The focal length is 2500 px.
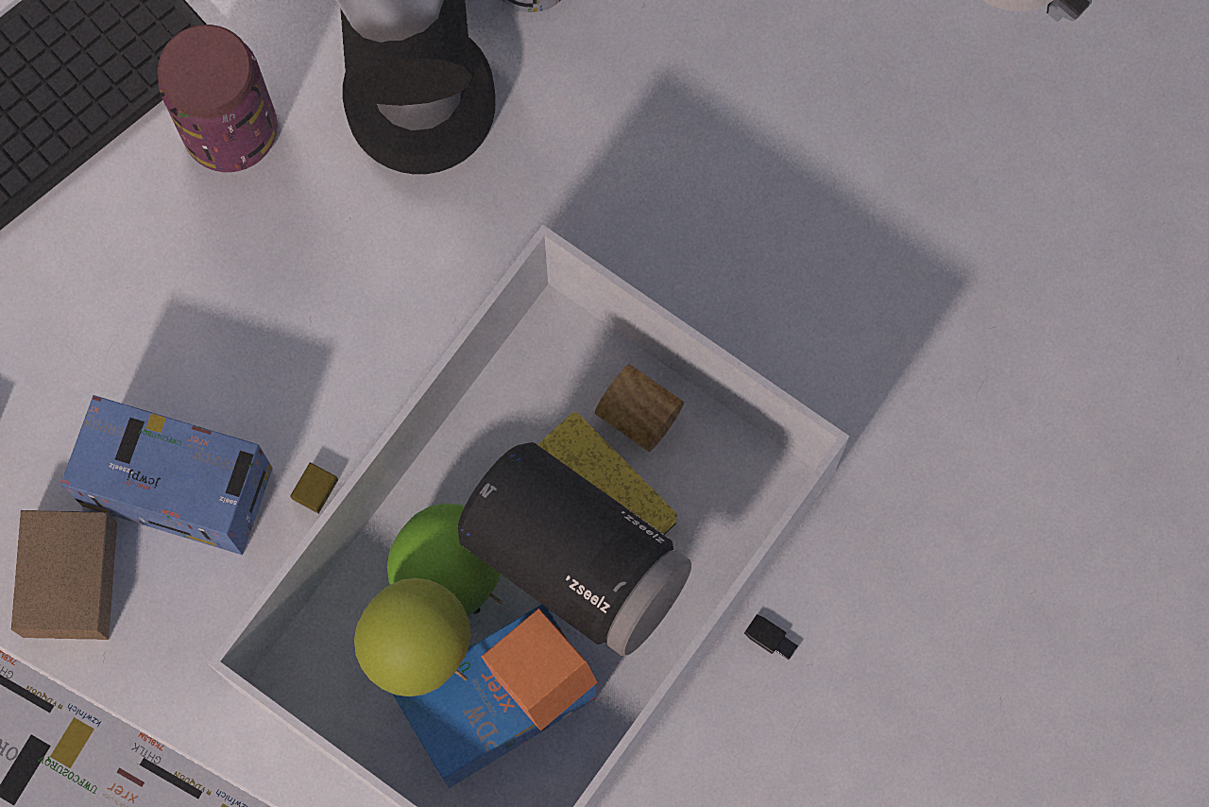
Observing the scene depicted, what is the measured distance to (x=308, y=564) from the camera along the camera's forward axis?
1.725 meters

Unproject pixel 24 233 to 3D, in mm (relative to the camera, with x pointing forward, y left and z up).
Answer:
(1868, 435, 127)

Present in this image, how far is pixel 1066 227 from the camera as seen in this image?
73.61 inches

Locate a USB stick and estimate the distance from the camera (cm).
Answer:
(770,637), 178.7 cm

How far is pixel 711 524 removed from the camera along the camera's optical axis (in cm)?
181.2

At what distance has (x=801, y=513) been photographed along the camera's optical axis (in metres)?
1.770

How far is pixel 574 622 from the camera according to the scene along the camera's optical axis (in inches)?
65.53

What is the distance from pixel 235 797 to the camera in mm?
2603

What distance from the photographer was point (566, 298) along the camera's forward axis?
6.080ft

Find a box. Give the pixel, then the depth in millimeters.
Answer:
(64, 575), 1766 millimeters

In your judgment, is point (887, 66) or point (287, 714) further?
point (887, 66)

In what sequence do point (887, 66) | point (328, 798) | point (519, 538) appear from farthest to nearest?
point (887, 66), point (328, 798), point (519, 538)

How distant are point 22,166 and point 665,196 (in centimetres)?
48.1

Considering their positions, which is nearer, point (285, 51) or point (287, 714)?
point (287, 714)

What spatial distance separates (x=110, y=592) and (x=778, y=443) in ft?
1.626

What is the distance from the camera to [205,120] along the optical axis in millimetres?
1775

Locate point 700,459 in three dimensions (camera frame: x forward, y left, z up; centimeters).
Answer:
(182.3, -7.0, -4.1)

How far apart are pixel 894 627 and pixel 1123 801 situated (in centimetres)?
20.1

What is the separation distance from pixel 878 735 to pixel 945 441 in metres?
0.222
